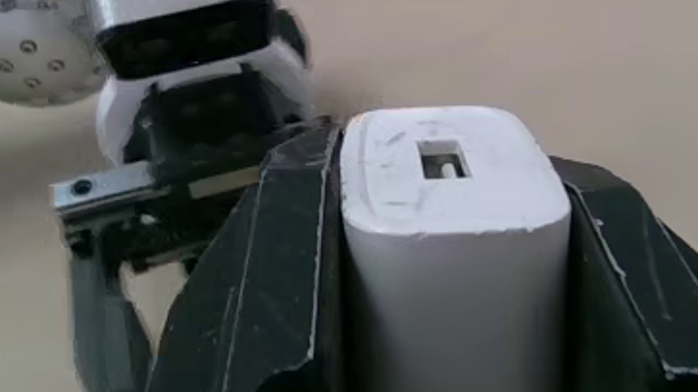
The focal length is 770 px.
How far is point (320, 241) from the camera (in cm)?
6.9
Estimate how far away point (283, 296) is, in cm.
6.3
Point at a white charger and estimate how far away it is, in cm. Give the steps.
Position in the image: (452, 198)
Edges: (354, 321), (562, 318)
Apparent span = √((562 - 354)² + (321 - 318)²) = 208 px
True span ≈ 2.0 cm
Depth = focal length · true span / apparent span = 770 · 2.0 / 208 = 7.4 cm
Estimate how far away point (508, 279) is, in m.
0.070
